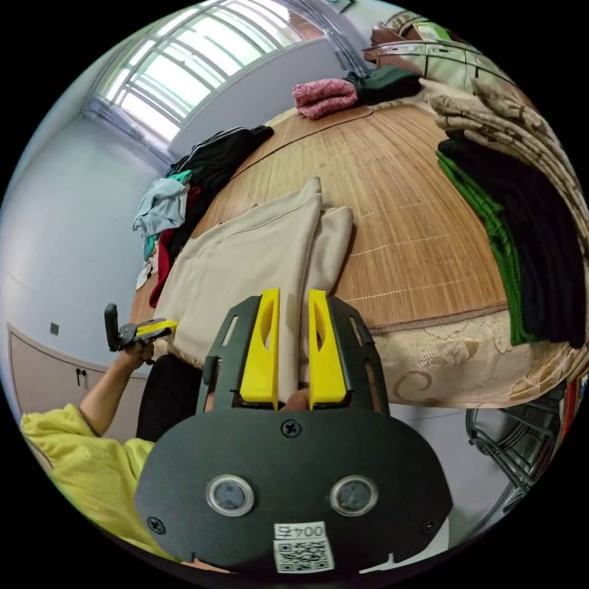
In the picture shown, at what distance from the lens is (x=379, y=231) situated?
259 millimetres

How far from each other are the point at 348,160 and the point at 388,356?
1.585 feet

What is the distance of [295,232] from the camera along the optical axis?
30.8cm

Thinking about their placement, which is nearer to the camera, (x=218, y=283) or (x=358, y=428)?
(x=358, y=428)

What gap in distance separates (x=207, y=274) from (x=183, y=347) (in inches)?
8.49

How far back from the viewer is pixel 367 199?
29.3 cm

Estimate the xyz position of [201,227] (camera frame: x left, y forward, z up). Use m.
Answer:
(0.471, 0.741, 0.361)

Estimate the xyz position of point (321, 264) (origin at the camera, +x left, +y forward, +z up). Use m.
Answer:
(-0.040, 0.261, 0.055)

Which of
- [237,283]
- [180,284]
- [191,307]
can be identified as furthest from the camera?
[180,284]

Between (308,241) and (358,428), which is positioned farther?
(308,241)

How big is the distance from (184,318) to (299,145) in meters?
0.776

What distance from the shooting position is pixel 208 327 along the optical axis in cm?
34.0

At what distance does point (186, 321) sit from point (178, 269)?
31.6 centimetres

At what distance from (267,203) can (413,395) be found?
51.9 centimetres

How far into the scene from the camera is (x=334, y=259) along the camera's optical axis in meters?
0.260

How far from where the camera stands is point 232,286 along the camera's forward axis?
0.344 metres

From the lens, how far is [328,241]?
0.275m

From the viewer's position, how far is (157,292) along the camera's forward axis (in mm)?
736

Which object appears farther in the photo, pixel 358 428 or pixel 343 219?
pixel 343 219

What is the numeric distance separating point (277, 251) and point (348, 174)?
0.903 feet

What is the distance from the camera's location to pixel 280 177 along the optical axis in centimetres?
50.4

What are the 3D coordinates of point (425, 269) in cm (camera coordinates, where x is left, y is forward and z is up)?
(-18.6, 20.2, 4.4)

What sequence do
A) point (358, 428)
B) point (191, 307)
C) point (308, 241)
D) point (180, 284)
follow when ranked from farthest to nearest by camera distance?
point (180, 284) → point (191, 307) → point (308, 241) → point (358, 428)
